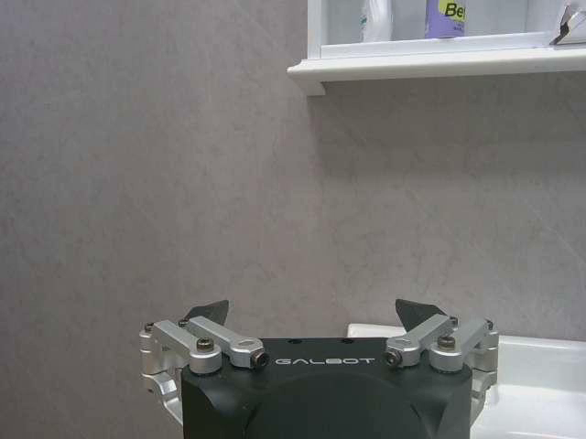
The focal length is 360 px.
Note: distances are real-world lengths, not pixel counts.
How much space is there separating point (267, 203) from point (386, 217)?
192mm

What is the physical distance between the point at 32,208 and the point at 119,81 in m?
0.281

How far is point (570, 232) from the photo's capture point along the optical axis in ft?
1.672

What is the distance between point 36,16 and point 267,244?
0.534 metres

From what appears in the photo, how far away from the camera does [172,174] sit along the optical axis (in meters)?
0.607

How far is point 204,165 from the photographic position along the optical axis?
60.1cm

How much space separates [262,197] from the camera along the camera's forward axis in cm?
59.4

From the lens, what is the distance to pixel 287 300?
0.610 m

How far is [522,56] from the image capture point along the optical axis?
413 mm

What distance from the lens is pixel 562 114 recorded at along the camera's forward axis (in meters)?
0.490

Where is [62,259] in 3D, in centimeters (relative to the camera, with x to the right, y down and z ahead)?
(-42.2, 6.5, 64.9)

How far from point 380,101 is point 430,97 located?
72 millimetres

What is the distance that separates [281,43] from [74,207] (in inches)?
17.76

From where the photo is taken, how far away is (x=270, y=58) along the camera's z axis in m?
0.558

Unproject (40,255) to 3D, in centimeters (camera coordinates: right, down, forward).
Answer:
(-46.6, 5.9, 65.5)

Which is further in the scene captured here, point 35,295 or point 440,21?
point 35,295

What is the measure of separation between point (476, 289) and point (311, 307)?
0.851ft

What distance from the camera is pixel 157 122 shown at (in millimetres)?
594

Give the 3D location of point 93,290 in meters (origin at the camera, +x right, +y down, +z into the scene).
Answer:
(-0.367, 0.122, 0.653)
